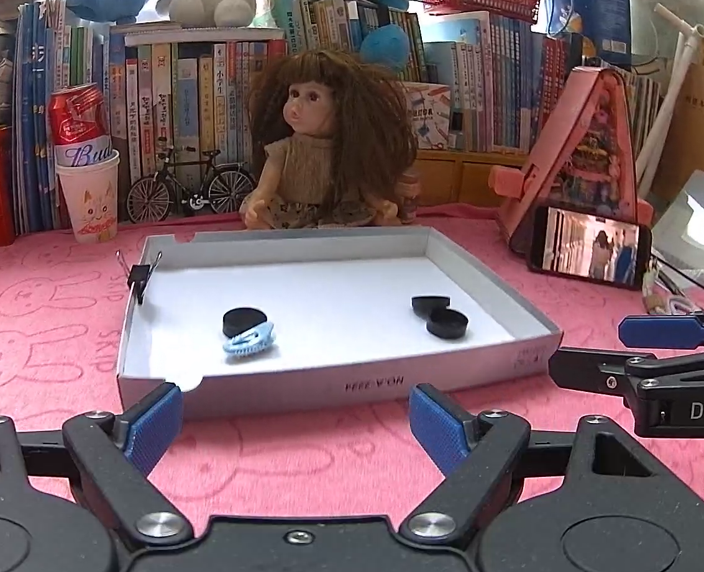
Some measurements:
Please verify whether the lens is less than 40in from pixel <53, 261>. Yes.
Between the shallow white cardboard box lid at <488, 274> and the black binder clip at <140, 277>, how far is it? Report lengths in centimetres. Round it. 30
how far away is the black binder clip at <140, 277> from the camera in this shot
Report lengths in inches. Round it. 13
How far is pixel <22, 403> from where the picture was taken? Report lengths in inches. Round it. 9
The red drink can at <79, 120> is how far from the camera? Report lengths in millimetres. 404
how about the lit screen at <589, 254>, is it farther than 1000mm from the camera No.
